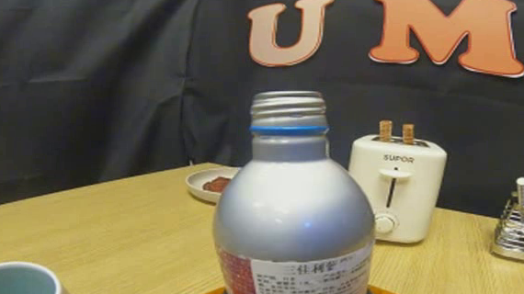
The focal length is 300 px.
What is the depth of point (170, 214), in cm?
47.0
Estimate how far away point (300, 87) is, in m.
0.834
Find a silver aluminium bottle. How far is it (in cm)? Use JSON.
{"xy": [292, 232], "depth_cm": 9.6}
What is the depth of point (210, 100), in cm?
95.0
